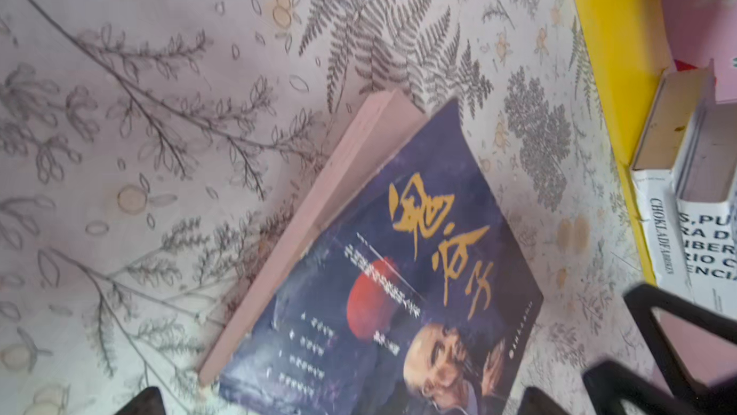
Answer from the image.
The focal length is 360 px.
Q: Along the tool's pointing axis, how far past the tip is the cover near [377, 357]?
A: 6.9 centimeters
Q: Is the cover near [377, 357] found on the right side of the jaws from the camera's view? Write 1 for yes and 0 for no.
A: 1
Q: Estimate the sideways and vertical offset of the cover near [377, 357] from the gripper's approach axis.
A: 1.9 centimeters right / 6.1 centimeters down
